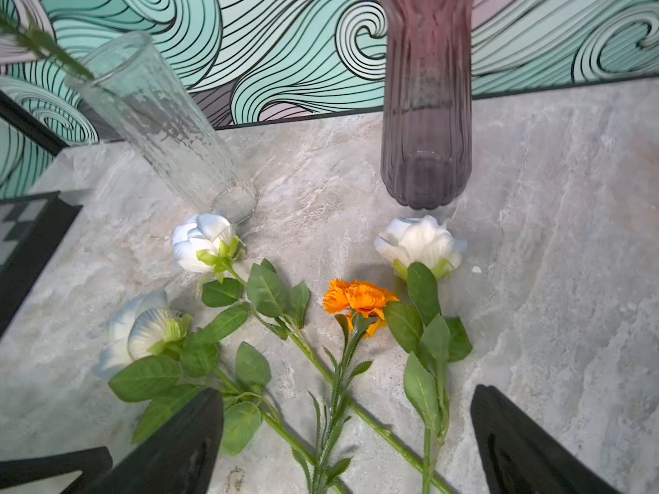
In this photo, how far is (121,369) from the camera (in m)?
0.280

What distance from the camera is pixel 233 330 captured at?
300 millimetres

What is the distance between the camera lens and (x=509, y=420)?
7.6cm

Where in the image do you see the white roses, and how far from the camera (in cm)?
(421, 244), 24.7 cm

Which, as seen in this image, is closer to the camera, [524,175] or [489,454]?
[489,454]

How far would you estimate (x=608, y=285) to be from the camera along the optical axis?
0.238m

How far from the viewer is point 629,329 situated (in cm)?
22.1

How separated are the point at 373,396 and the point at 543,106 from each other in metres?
0.393

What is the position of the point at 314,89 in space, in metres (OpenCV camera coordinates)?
(-0.022, -0.245, 0.461)

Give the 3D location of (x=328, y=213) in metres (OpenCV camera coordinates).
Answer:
(0.000, -0.040, 0.350)

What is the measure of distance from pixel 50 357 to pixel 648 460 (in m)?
0.580

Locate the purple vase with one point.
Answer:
[424,141]

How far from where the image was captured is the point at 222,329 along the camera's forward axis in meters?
0.300

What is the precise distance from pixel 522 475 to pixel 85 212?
607 mm

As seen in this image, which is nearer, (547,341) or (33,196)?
(547,341)

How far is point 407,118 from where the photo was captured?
0.249 meters

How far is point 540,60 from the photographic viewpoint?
36.9 cm

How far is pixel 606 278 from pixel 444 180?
0.548 ft

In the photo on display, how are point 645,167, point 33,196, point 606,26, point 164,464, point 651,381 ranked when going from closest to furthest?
point 164,464 → point 651,381 → point 645,167 → point 606,26 → point 33,196
